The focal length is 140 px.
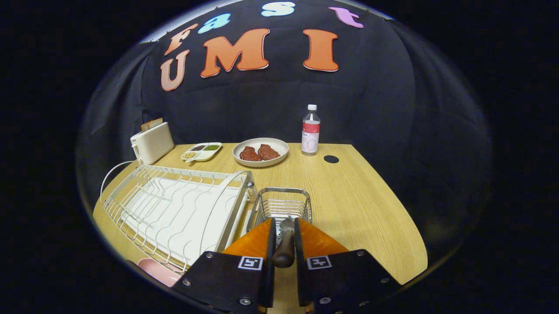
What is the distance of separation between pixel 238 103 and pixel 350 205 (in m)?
0.608

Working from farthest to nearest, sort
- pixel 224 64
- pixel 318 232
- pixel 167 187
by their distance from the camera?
pixel 224 64
pixel 167 187
pixel 318 232

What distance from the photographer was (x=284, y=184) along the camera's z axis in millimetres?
349

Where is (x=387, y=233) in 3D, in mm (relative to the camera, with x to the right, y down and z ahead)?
(197, 154, 184)

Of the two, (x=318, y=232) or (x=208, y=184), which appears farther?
(x=208, y=184)

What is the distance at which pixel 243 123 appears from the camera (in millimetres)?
619

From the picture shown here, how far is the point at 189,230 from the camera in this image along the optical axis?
18.9cm

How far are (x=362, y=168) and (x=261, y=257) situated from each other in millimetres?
425

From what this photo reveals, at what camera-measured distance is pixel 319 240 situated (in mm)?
93

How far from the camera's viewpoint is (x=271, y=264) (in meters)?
0.070

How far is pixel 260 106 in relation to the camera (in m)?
0.570

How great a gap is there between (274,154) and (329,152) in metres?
0.208

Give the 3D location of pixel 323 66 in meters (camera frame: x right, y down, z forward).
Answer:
(0.167, -0.456, 0.446)

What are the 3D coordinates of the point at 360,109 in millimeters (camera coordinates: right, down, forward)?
(348, -274, 535)

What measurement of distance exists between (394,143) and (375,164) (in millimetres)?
172

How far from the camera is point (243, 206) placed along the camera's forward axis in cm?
25.8

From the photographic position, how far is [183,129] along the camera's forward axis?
660 mm

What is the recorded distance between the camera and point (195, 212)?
9.08 inches

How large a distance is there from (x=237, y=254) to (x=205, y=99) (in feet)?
2.396

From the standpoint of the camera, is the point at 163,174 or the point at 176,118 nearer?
the point at 163,174

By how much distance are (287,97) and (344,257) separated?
2.002 ft

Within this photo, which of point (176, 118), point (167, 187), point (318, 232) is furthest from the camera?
point (176, 118)

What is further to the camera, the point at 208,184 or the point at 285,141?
the point at 285,141
